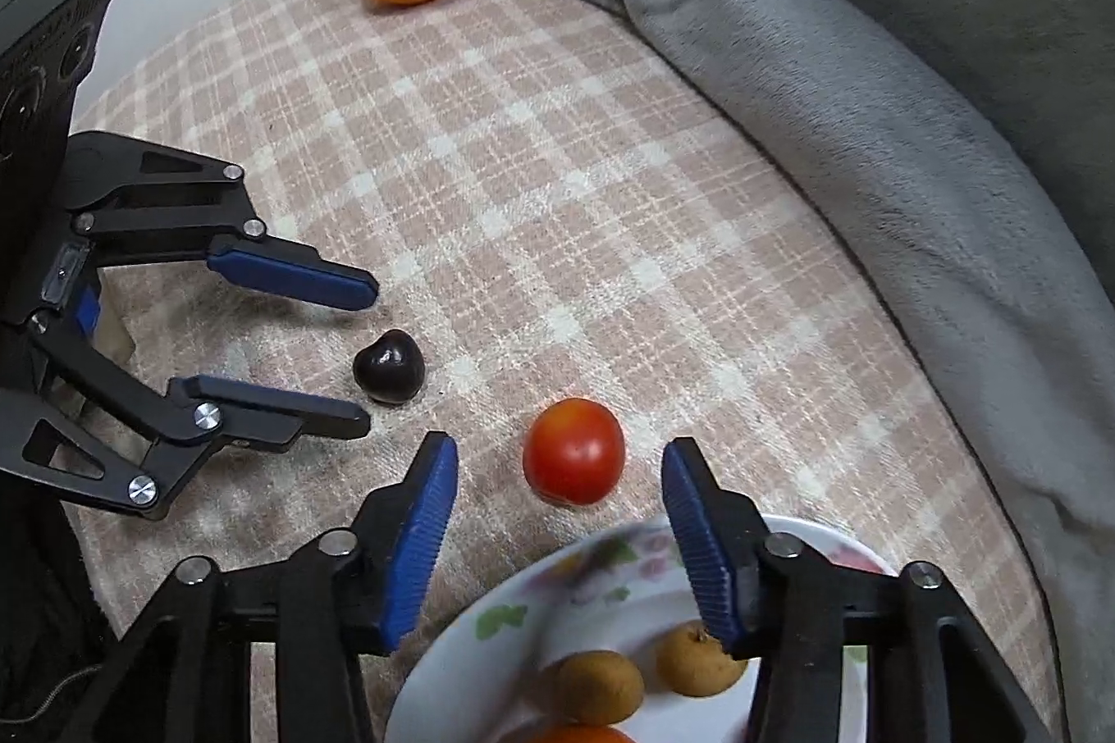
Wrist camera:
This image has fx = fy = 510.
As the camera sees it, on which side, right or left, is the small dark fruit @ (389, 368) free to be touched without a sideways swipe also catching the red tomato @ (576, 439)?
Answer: Left
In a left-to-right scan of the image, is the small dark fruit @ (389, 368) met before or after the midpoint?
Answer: Before
